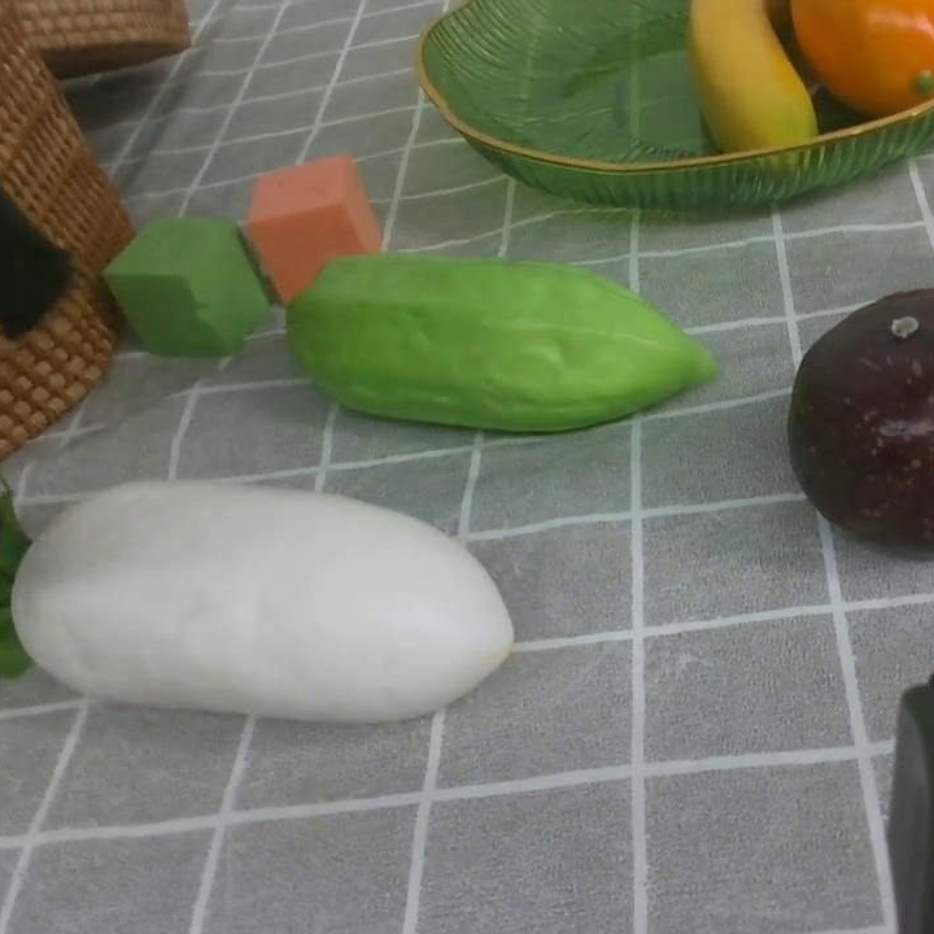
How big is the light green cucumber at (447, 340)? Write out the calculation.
Real size ≈ 12.7 cm
Endpoints: (287, 328), (715, 362)
Size in the image = sqrt((715 - 287)^2 + (362 - 328)^2) = 429 px
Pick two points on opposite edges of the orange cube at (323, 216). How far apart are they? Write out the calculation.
Real size ≈ 4.2 cm
Endpoints: (255, 248), (366, 198)
Size in the image = sqrt((366 - 255)^2 + (248 - 198)^2) = 122 px
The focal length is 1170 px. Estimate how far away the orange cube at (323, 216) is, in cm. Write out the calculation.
Depth = focal length * real size / size in the image = 1170 * 4.2 / 122 = 40.3 cm
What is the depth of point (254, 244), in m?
0.412
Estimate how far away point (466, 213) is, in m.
0.447
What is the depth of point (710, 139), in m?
0.443
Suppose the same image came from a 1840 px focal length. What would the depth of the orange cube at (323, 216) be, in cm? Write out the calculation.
Depth = focal length * real size / size in the image = 1840 * 4.2 / 122 = 63.3 cm
